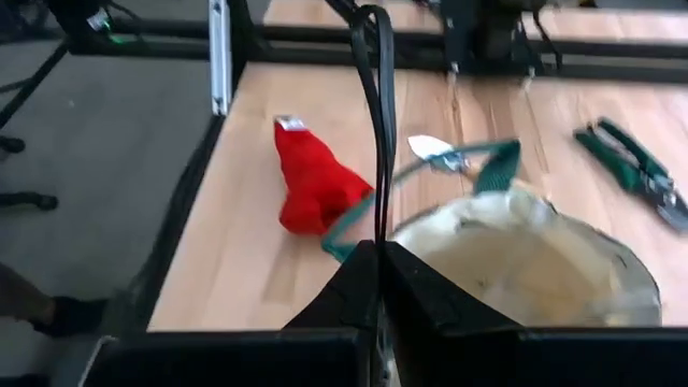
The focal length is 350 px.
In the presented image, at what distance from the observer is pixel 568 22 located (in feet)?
1.91

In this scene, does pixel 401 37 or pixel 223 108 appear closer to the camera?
pixel 223 108

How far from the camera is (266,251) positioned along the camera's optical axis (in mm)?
370

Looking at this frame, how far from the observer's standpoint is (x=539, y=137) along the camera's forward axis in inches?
17.79

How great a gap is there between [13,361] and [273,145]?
127.5cm

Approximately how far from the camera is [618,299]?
0.21 m

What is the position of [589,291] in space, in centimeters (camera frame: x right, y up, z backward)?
(16.0, -6.5, -22.9)

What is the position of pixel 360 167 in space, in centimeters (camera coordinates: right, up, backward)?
(1.2, 3.3, -42.9)

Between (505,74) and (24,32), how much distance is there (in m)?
2.85

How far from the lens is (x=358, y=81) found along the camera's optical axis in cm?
51.4

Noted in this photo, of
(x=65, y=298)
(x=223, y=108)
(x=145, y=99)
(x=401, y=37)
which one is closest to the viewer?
(x=223, y=108)

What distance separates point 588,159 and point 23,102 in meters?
2.42

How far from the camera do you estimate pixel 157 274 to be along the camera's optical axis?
355mm

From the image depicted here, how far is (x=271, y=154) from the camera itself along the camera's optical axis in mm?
442

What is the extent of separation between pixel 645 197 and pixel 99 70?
2.38 metres

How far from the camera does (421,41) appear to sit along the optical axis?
1.759ft

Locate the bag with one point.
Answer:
(527,263)

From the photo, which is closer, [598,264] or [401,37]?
[598,264]
